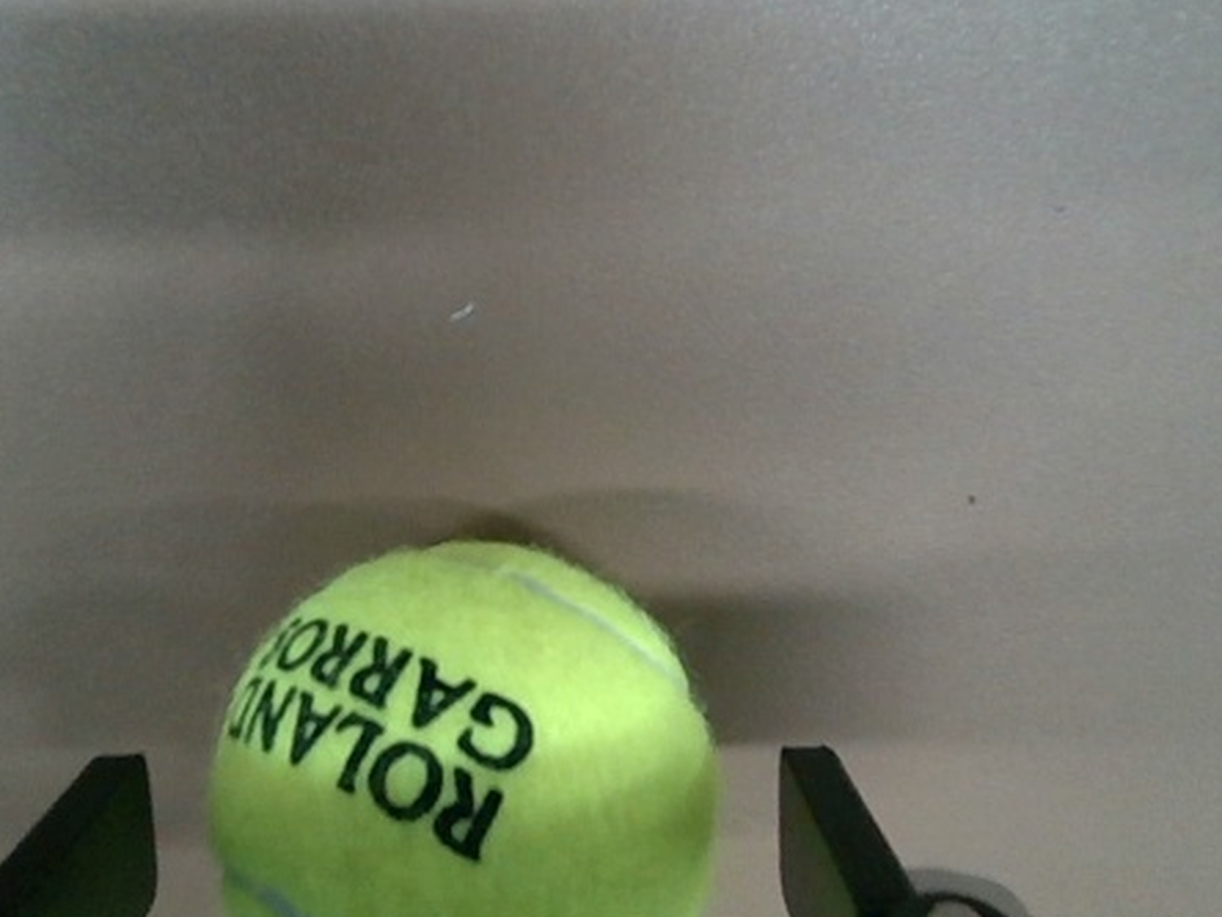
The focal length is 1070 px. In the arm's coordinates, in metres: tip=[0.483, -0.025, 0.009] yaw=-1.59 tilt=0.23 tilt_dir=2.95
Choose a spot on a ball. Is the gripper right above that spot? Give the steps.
Ball: pixel (466, 824)
Spot straight below the gripper: (475, 707)
Offset right in the picture ≈ 0.005 m
Offset up in the picture ≈ 0.028 m (as if seen from straight overhead; perspective puts the point's pixel below the landing spot)
Picture right, in the arm's axes = (cos(yaw), sin(yaw)) = (cos(-1.59), sin(-1.59)) = (-0.019, -1.000)
Picture up, in the arm's axes = (-sin(yaw), cos(yaw)) = (1.000, -0.019)
Move = offset right * picture right + offset up * picture up = 0.005 * (-0.019, -1.000) + 0.028 * (1.000, -0.019) = (0.028, -0.006) m
Goal = tip + move = (0.483, -0.025) + (0.028, -0.006) = (0.511, -0.031) m
Distance to move = sqrt(0.028^2 + (-0.006)^2) = 0.029 m
Lined up (within 0.02 m)? 0.029 >= 0.02, so no
